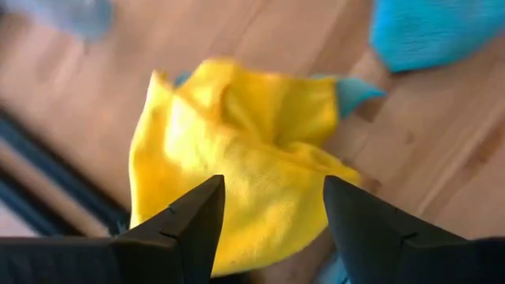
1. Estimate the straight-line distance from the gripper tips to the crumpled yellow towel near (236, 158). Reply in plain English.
The gap from the gripper tips to the crumpled yellow towel is around 70 mm.
